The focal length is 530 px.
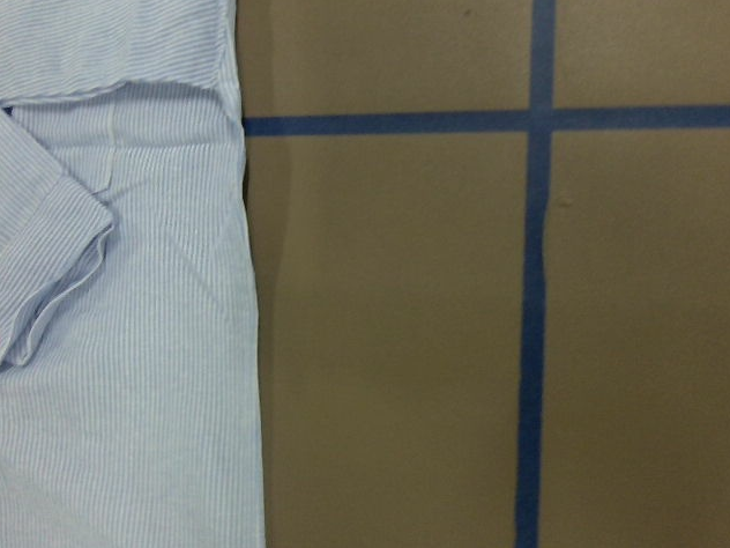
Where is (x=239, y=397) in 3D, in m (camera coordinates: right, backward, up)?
(-0.060, -0.255, -0.058)

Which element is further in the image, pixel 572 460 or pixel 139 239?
pixel 139 239

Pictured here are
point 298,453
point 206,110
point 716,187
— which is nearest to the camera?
point 716,187

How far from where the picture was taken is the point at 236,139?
26.3 centimetres

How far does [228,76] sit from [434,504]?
220 millimetres

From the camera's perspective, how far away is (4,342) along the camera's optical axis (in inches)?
10.90

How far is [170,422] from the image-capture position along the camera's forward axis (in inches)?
10.29

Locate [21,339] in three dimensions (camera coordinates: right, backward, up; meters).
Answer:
(-0.179, -0.278, -0.034)

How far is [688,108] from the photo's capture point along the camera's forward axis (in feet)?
0.727

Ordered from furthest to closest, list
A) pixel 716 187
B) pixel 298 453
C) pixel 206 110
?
pixel 206 110, pixel 298 453, pixel 716 187

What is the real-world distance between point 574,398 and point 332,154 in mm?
154

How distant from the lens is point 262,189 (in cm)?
26.2

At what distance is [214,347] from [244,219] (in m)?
0.064

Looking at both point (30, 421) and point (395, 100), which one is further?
point (30, 421)

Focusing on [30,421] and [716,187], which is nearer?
[716,187]

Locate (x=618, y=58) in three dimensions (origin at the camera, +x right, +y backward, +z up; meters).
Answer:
(0.109, -0.229, 0.093)

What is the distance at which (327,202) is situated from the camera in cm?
25.4

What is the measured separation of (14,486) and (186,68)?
23.2 centimetres

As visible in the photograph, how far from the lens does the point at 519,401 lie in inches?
8.97

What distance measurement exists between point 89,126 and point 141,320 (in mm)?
109

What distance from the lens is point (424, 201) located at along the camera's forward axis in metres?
0.243

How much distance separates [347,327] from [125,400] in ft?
0.391

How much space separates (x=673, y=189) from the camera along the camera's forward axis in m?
0.220
